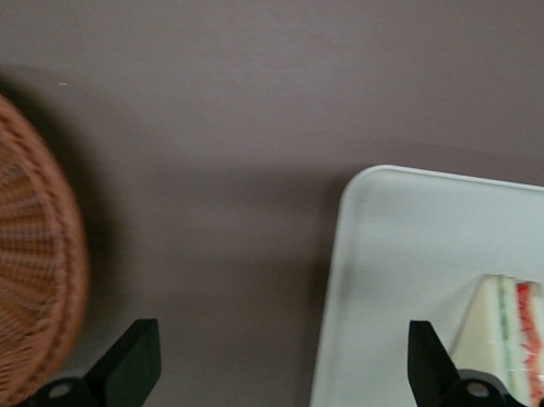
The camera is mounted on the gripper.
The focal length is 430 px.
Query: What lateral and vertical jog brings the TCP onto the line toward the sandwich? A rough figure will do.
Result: About 16 centimetres to the right and 8 centimetres down.
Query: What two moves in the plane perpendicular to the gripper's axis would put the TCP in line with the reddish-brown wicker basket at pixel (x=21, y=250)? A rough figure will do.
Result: To line the gripper up with the reddish-brown wicker basket at pixel (x=21, y=250) in its own frame, it should move 22 centimetres to the left and 2 centimetres down.
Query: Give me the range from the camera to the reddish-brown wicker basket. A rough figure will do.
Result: Roughly 33 centimetres from the viewpoint.
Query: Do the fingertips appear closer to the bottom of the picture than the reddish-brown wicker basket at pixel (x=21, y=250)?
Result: Yes.
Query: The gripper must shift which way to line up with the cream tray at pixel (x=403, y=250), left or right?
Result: Pretty sure it's right.
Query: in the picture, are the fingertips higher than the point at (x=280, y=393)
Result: Yes.
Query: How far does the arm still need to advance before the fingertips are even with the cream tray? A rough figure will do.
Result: Around 18 centimetres forward.
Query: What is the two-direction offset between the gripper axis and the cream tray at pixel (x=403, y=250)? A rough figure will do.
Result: The sideways and vertical offset from the gripper's axis to the cream tray at pixel (x=403, y=250) is 8 centimetres to the right and 3 centimetres down.
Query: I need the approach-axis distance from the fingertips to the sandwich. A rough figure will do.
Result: Approximately 15 centimetres.
